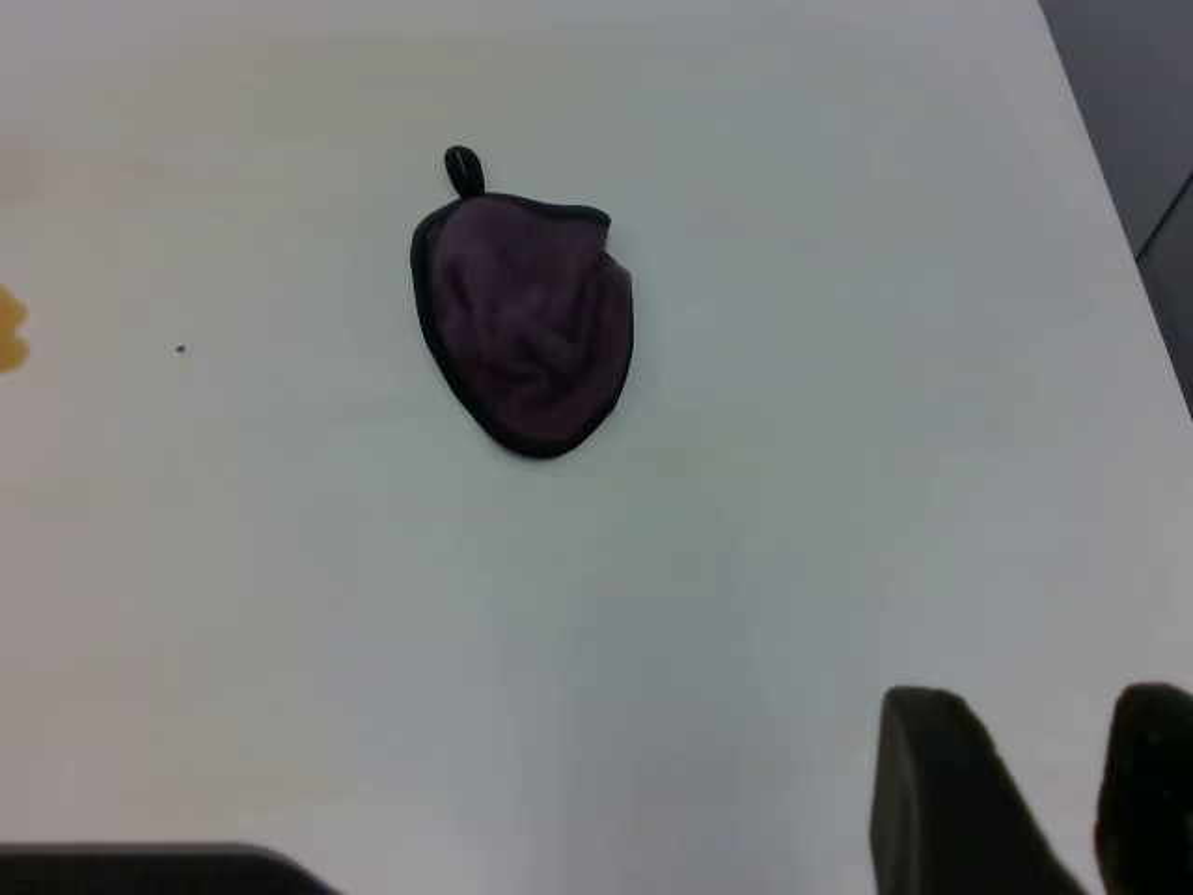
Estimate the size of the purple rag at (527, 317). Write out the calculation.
Real size ~ 13.1 cm
Opposite edges: (413, 265), (628, 364)
Apparent size = sqrt((628 - 413)**2 + (364 - 265)**2) = 237 px
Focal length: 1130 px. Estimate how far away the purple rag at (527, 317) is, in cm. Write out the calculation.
Depth = focal length * real size / apparent size = 1130 * 13.1 / 237 = 62.5 cm
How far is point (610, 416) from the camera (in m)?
0.574
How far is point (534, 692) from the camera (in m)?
0.498
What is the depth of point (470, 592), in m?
0.521
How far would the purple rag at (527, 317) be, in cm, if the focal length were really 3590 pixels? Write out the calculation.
Depth = focal length * real size / apparent size = 3590 * 13.1 / 237 = 198.4 cm
